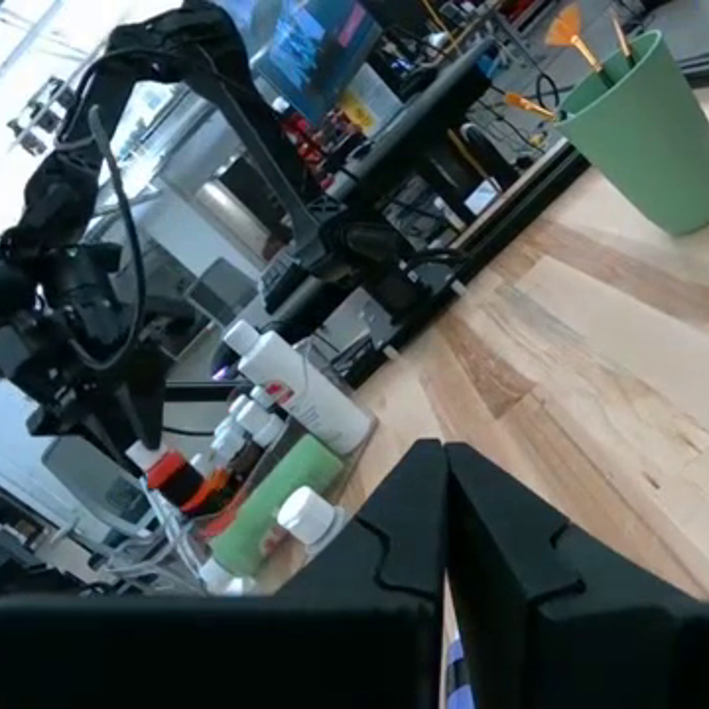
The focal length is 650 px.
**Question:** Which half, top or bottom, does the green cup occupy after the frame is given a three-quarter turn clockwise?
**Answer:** Top

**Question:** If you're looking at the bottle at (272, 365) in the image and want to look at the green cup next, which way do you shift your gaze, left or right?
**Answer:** Right

